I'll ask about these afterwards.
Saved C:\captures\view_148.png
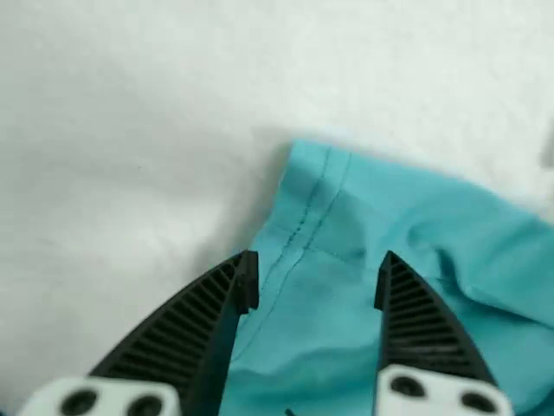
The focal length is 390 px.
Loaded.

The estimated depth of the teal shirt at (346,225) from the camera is 6 inches.
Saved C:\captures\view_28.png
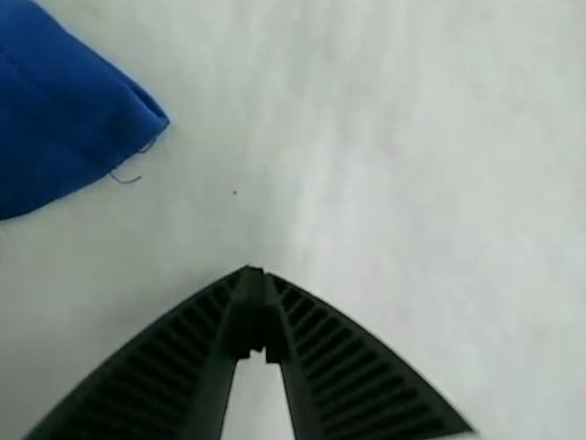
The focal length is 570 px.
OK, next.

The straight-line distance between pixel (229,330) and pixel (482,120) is 3 inches.
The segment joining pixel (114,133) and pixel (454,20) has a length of 3 inches.
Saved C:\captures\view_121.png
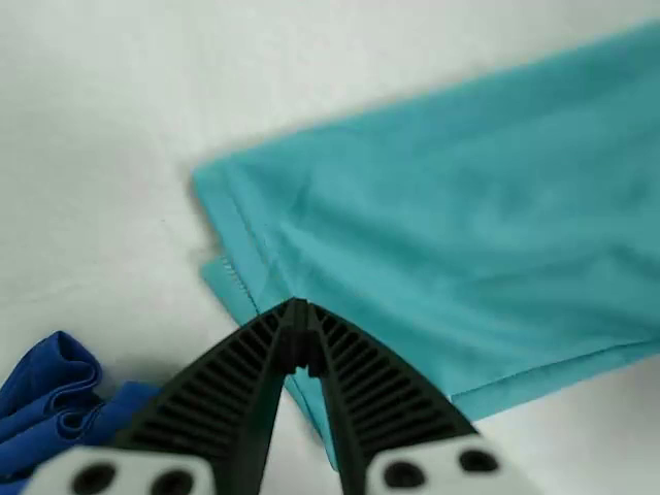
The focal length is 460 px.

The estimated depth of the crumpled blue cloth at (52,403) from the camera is 8 inches.
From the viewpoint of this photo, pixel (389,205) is 8 inches away.
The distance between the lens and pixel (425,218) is 8 inches.
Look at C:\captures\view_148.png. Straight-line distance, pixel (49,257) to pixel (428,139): 6 inches.
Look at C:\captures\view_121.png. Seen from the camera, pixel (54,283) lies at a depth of 9 inches.
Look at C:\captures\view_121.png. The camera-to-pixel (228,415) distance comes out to 3 inches.
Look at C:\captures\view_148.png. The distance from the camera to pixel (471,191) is 6 inches.
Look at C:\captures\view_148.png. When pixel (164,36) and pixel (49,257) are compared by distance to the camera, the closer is pixel (164,36).
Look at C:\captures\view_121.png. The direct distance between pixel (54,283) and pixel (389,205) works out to 6 inches.
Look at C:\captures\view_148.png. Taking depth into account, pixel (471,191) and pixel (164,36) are 5 inches apart.
